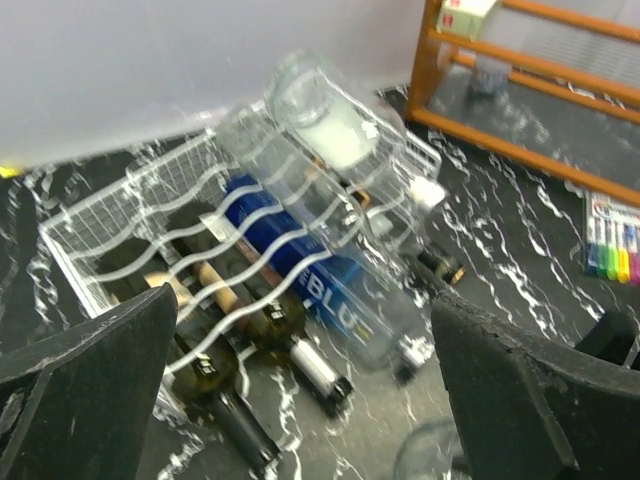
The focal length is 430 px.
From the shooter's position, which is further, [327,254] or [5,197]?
[5,197]

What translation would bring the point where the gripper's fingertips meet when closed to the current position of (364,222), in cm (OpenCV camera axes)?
(5.0, -3.6, 27.7)

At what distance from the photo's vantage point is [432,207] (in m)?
0.421

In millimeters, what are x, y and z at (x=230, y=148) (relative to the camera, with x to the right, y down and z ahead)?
(-100, -101, 478)

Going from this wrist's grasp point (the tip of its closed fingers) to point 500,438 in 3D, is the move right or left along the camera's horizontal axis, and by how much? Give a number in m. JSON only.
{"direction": "right", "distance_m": 0.047}

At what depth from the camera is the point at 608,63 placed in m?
0.561

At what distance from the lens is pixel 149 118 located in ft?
2.256

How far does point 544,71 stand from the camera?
53.1cm

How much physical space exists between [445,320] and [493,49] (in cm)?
52.4

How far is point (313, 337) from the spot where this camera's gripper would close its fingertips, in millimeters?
374

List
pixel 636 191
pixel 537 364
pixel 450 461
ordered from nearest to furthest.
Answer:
pixel 537 364 < pixel 450 461 < pixel 636 191

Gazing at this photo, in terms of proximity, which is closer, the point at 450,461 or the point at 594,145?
the point at 450,461

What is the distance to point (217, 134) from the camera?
48.0 centimetres

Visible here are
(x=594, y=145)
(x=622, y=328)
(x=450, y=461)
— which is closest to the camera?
(x=622, y=328)

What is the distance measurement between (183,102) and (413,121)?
37.1 centimetres

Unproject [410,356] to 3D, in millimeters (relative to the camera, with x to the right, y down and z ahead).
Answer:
(92, 119, 445)

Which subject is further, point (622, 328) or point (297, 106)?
point (297, 106)

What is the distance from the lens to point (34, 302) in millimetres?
536

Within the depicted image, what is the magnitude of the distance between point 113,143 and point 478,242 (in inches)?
22.68

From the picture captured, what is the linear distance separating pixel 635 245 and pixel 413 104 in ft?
1.170

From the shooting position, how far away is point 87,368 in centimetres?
8.9

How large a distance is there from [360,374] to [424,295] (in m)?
0.129

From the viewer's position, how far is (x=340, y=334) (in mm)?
512

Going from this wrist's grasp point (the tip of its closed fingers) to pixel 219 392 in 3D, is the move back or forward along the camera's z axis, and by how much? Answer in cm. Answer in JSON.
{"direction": "forward", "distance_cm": 27.0}

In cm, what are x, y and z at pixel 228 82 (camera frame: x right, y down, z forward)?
(-14.6, -25.1, 68.7)

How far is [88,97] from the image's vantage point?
0.631m

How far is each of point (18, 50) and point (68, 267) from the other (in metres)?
0.345
